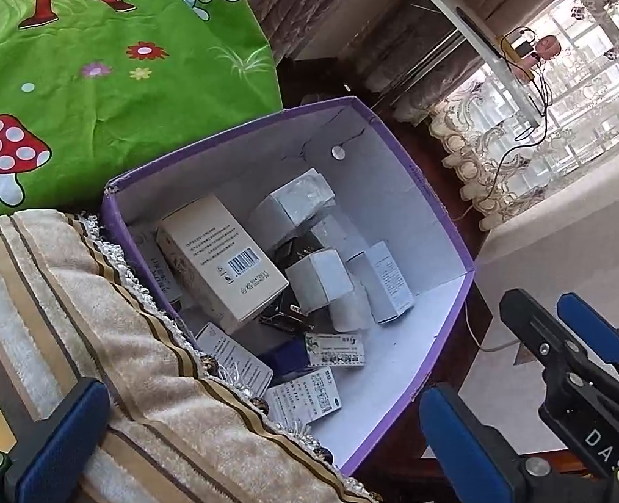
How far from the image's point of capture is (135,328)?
13.0 cm

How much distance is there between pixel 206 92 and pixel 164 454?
0.27 m

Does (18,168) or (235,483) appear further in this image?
(18,168)

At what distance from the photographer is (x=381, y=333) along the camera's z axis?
16.62 inches

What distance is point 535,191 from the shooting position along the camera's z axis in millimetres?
1418

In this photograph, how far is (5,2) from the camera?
199 millimetres

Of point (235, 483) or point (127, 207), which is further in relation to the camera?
point (127, 207)

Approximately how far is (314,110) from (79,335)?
12.15 inches

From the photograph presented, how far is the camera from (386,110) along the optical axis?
166.8cm

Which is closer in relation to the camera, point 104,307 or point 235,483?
point 235,483

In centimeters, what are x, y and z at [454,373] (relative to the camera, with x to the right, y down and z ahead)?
(52.5, 42.0, 122.0)

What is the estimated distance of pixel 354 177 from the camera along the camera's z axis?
0.45m

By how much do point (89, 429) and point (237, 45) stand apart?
35.4 cm

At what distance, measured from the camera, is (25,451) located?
0.190ft

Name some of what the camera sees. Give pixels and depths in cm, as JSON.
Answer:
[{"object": "small white carton", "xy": [319, 279], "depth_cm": 30.7}, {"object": "barcode", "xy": [245, 260], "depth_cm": 27.2}, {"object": "striped cushion", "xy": [26, 401], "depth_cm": 7.9}, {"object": "purple cardboard box", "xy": [438, 231], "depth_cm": 41.5}]

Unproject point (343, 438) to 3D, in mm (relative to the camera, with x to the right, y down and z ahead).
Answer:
(30, 144, 267)

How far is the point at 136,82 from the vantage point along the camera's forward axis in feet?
0.81

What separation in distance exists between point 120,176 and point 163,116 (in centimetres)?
7.0
